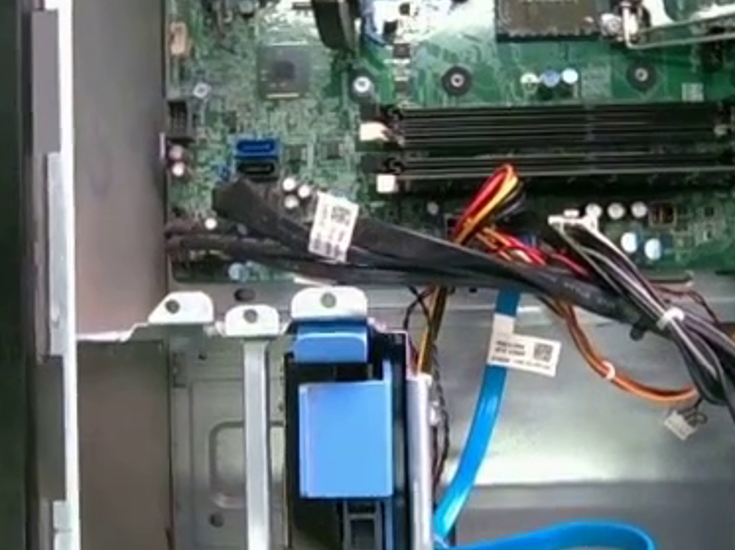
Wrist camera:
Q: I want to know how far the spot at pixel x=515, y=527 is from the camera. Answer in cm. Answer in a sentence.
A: Measured from the camera, the spot at pixel x=515, y=527 is 32.9 cm away.
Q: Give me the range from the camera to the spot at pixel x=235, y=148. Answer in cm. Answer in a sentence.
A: From where the picture was taken, the spot at pixel x=235, y=148 is about 31.7 cm away.
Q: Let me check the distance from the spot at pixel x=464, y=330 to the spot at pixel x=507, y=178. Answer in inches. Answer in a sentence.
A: The direct distance between the spot at pixel x=464, y=330 and the spot at pixel x=507, y=178 works out to 3.6 in.
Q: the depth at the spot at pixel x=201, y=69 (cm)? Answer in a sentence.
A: Measured from the camera, the spot at pixel x=201, y=69 is 32.7 cm away.
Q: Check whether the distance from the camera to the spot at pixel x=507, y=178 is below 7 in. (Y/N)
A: N
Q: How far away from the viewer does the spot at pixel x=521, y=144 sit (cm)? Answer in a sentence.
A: The spot at pixel x=521, y=144 lies at roughly 31.9 cm from the camera.
